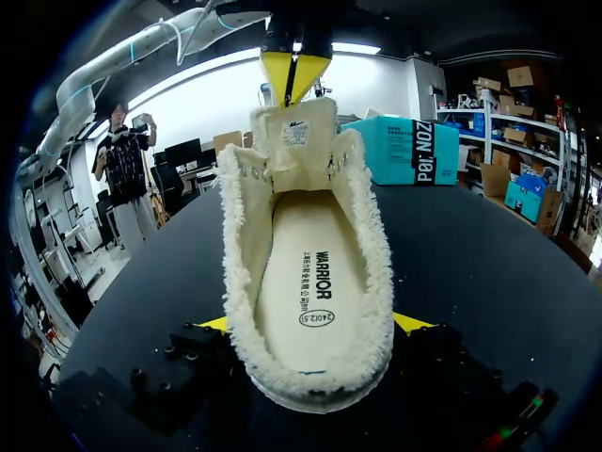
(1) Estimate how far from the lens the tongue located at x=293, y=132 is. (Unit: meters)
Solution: 0.154
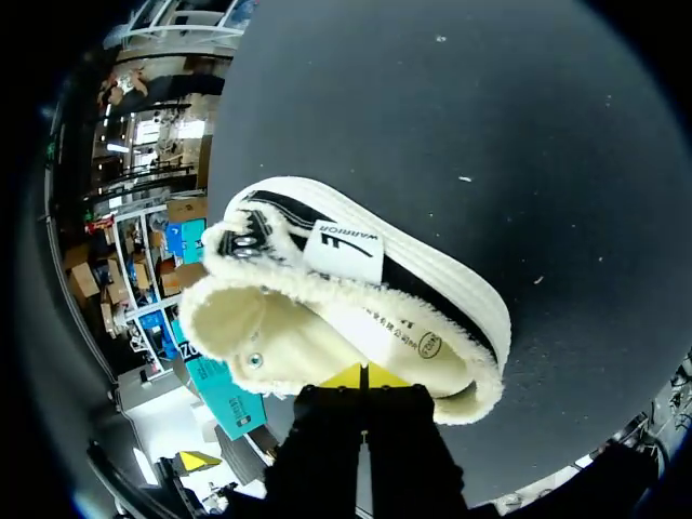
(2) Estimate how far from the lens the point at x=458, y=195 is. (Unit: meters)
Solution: 0.108
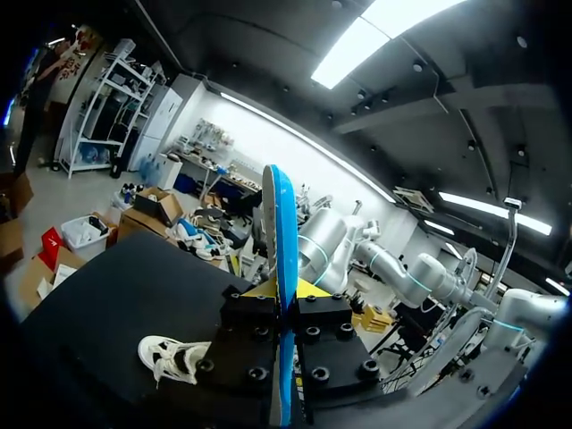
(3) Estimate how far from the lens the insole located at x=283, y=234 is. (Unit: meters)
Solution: 0.091
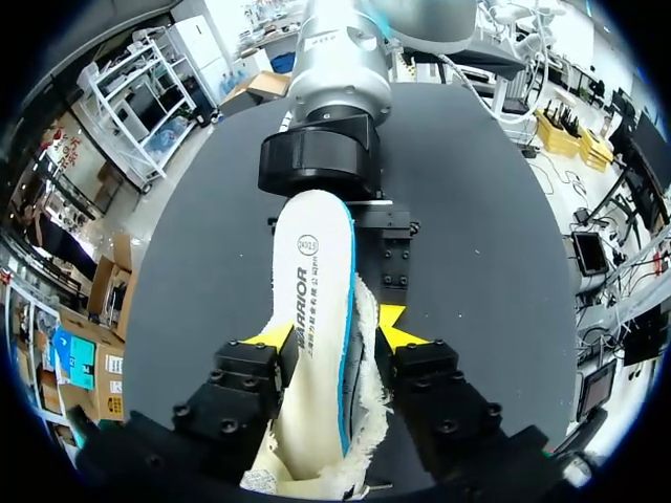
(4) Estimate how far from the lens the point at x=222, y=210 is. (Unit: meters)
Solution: 0.309
